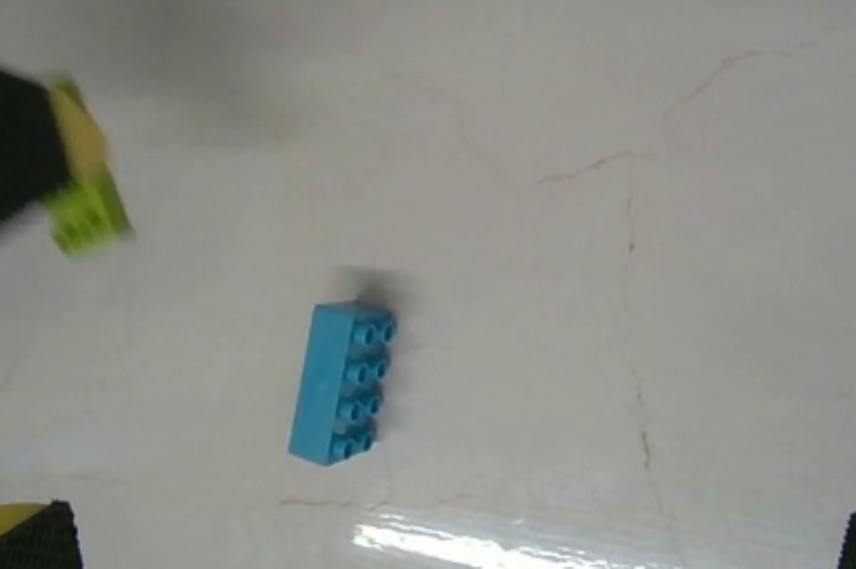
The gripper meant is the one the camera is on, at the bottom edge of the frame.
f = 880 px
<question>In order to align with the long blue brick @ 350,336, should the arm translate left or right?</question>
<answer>Left</answer>
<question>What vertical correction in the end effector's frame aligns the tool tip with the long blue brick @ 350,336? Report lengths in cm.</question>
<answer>Down by 12.1 centimetres</answer>
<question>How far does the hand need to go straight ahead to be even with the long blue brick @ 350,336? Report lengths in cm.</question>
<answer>Approx. 22.7 centimetres</answer>
